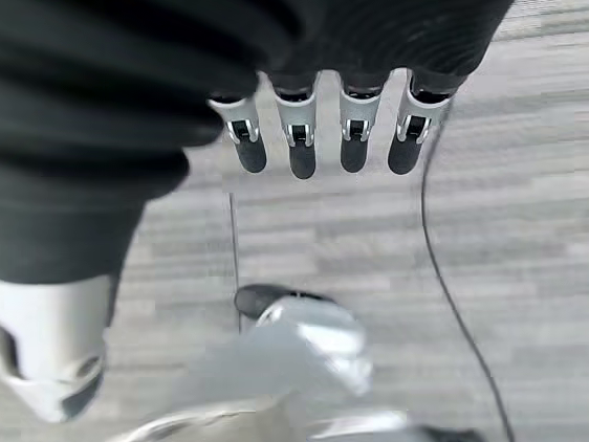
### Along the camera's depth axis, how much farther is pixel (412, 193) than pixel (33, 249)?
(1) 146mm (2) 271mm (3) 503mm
(3) 503mm

